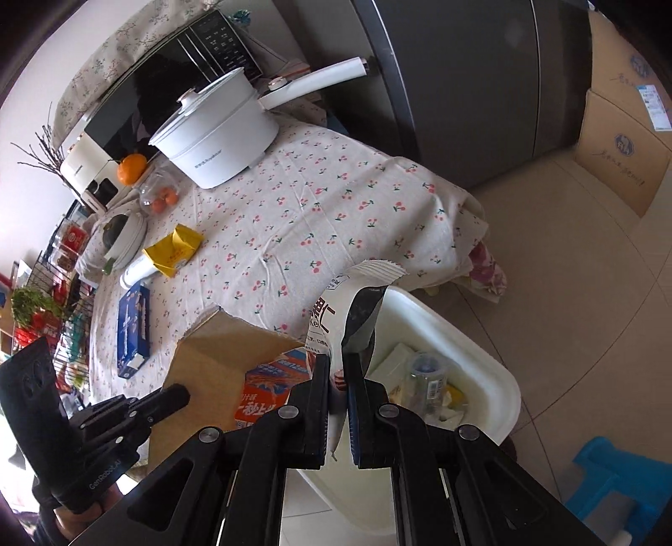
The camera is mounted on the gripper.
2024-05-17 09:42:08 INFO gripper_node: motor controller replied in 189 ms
Input: quick check: the cherry-print tablecloth at 293,219 or the white plastic waste bin at 479,365 closer to cam? Tell me briefly.
Output: The white plastic waste bin, I think.
Input: Determine whether the point at 335,96 or the point at 526,297 is closer to the camera. Answer in a sentence.
Output: The point at 526,297 is nearer the lens.
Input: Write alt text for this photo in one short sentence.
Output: A black gripper holds a packet above a white bin beside a cluttered kitchen table.
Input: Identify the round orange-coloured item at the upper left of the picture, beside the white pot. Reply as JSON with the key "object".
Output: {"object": "orange"}
Input: What's the z-distance of the point at 190,114 from the camera? Answer in a sentence.
Output: I'd estimate 28.4 cm.
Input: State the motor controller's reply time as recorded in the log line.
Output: The motor controller replied in 189 ms.
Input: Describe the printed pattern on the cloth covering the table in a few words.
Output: Small red cherries with green leaves
